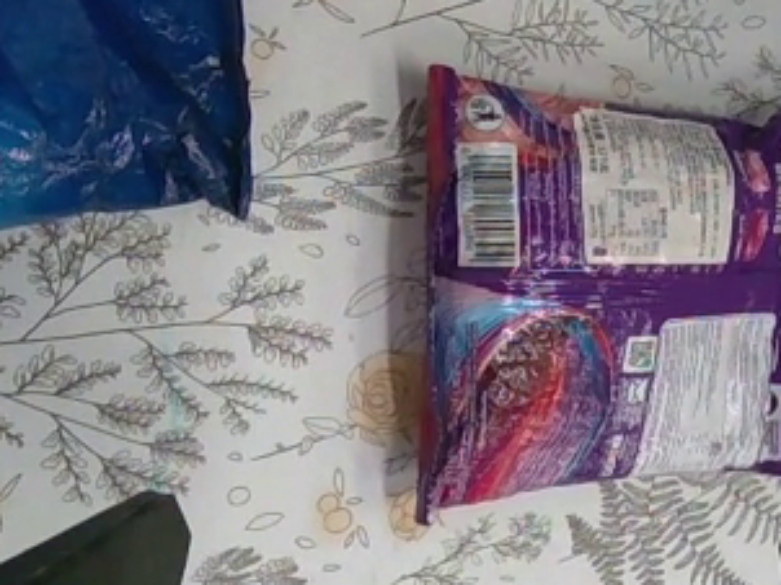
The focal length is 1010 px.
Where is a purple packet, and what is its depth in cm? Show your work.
Location: (634, 260)
Edge pixels: (625, 475), (635, 110)
Apparent span = sqrt((635 - 625)**2 + (475 - 110)**2) = 365 px
Real span ~ 11.9 cm
Distance = focal length * real span / apparent span = 1010 * 11.9 / 365 = 32.9 cm
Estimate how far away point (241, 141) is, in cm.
26.1
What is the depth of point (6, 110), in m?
0.227
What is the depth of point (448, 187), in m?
0.292
